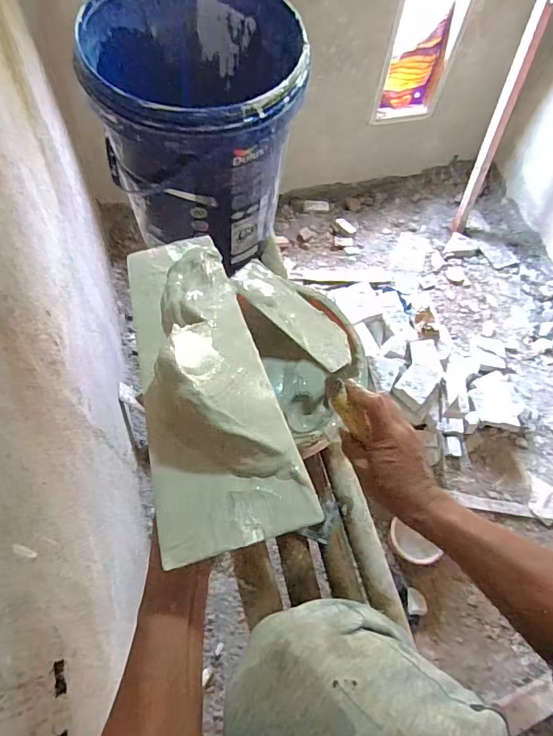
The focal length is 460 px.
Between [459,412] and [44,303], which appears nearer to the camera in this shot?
[44,303]

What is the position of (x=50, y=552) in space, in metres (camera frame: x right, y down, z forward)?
(-0.483, 0.393, 0.991)

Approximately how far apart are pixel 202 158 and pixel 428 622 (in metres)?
2.381

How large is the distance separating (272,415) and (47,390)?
0.989 meters

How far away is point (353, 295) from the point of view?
2.304 metres

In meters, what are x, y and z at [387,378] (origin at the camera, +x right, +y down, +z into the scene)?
(0.486, 0.048, 2.036)

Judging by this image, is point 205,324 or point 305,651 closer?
point 305,651

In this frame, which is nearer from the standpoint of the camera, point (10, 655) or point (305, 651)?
point (305, 651)

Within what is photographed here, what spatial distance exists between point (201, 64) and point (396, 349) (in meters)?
1.631

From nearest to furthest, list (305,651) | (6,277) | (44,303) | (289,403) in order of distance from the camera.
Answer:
(305,651), (289,403), (6,277), (44,303)

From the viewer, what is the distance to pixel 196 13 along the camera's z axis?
28.13 inches

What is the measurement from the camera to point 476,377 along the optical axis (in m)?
2.731

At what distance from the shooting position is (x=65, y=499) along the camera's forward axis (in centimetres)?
115.9

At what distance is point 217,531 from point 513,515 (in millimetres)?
2696

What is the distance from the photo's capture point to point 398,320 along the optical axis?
2248 mm

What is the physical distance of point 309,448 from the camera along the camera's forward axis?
59.2cm

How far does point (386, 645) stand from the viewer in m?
0.334

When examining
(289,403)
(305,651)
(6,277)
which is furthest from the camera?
(6,277)

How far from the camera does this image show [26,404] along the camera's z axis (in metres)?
1.011

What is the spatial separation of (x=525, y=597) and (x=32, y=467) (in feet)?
3.137

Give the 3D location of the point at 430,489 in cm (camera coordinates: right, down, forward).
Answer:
(15.8, 12.6, 47.9)

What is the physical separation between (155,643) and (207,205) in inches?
23.25

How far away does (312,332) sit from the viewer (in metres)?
0.469
